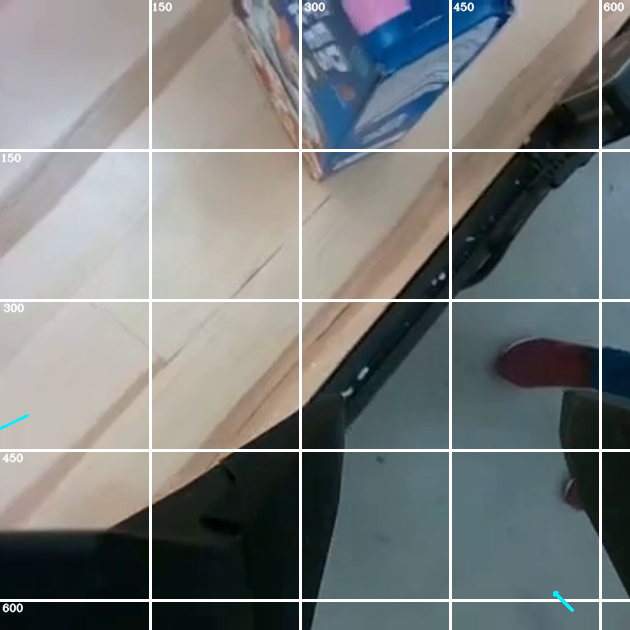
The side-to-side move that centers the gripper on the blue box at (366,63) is 1.8 centimetres left.
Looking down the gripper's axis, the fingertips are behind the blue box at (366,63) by 4.7 centimetres.
